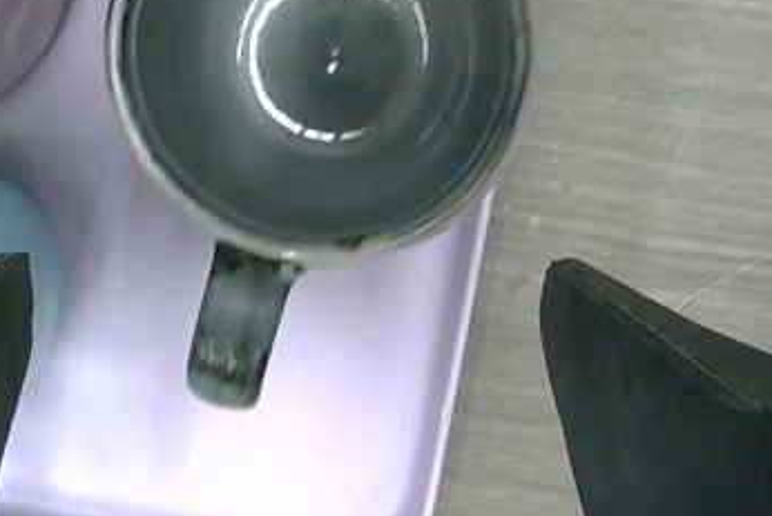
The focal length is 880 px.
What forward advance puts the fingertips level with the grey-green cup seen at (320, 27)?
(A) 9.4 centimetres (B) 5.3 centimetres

A

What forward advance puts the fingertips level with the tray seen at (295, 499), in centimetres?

1.3 centimetres.

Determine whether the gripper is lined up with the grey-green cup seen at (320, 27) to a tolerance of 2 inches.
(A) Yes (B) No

A

